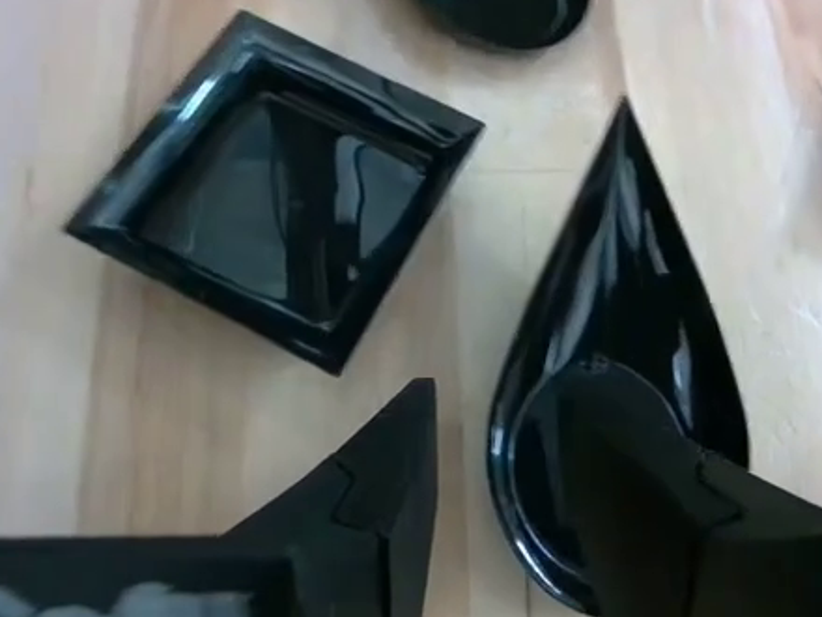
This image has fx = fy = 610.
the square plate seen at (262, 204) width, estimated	6.2 centimetres
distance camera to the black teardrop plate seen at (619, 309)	11.7 centimetres
